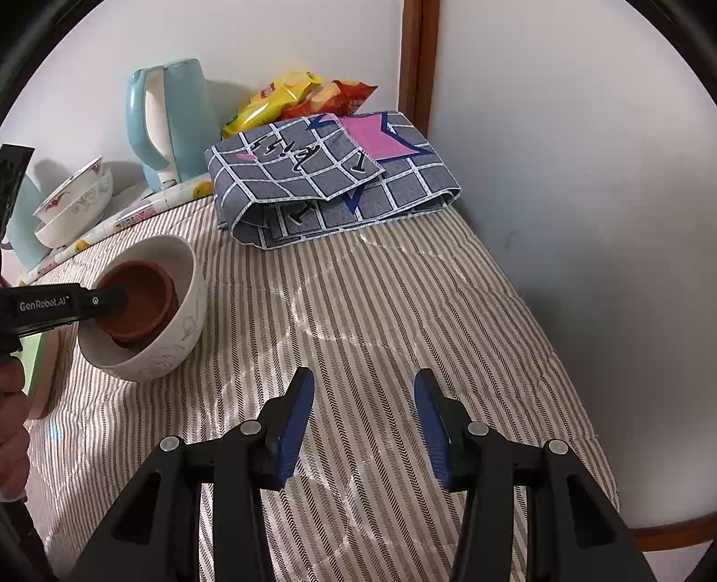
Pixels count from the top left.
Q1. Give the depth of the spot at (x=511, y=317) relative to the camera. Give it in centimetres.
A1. Close to 21.6 centimetres.

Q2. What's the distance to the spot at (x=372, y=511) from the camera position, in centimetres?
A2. Close to 12.7 centimetres.

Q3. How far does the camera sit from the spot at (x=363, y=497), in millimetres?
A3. Roughly 133 millimetres from the viewpoint.

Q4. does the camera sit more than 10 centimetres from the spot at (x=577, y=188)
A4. Yes.

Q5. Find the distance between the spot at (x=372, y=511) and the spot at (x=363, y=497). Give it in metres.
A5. approx 0.011 metres

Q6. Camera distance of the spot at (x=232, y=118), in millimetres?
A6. 351 millimetres, roughly.

